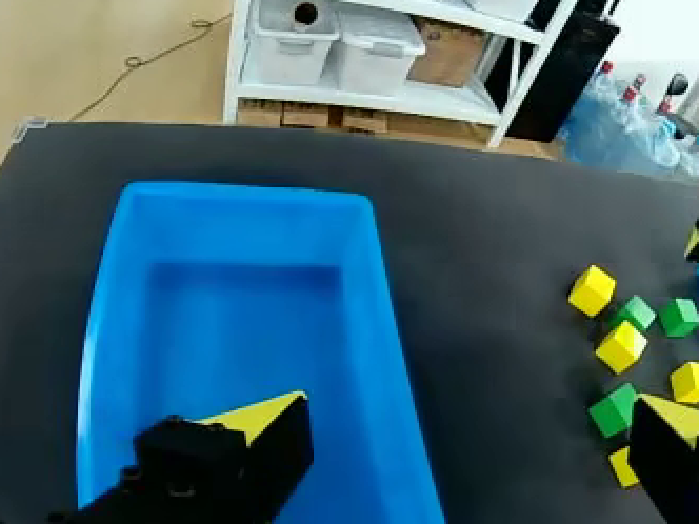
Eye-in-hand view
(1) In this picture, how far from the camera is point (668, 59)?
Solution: 1978 mm
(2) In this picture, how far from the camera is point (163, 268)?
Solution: 315 mm
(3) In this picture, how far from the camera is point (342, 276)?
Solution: 336 mm
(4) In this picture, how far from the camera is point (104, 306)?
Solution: 219 mm
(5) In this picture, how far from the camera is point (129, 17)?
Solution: 1923 mm
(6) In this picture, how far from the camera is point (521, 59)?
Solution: 1622 mm
